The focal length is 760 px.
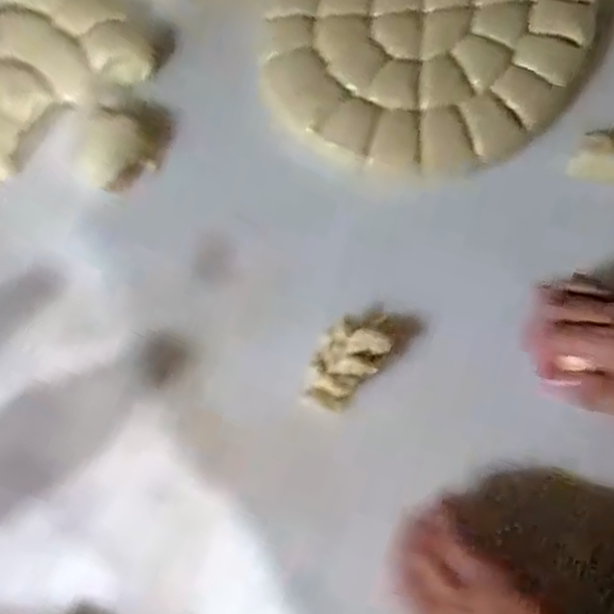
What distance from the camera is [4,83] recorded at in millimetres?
626

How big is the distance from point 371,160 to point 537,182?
0.26 m

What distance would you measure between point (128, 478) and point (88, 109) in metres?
0.29

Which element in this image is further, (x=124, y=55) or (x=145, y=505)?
(x=124, y=55)

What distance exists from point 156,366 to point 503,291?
0.44 m

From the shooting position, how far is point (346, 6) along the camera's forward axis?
620mm

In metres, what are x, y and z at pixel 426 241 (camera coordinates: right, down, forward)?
(0.133, -0.069, 0.831)

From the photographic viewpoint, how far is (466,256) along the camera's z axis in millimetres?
837

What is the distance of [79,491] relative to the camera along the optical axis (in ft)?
1.70

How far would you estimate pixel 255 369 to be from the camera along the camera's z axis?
23.02 inches

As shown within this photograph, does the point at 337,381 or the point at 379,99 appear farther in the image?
the point at 379,99

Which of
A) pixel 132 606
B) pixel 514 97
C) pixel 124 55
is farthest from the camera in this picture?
pixel 124 55

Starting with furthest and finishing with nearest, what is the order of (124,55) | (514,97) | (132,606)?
(124,55)
(514,97)
(132,606)

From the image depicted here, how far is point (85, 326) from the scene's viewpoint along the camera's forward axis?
57.0 centimetres

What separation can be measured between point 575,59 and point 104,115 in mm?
373

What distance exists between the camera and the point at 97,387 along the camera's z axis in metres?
0.56

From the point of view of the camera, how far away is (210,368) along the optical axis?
580 mm

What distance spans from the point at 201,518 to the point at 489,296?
477mm

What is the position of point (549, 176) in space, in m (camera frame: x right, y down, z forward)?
(0.245, -0.129, 0.759)

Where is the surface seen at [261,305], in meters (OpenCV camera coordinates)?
(-0.033, 0.001, 0.594)

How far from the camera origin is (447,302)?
2.867ft

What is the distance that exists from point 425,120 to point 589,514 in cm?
31.4

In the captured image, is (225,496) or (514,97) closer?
(225,496)
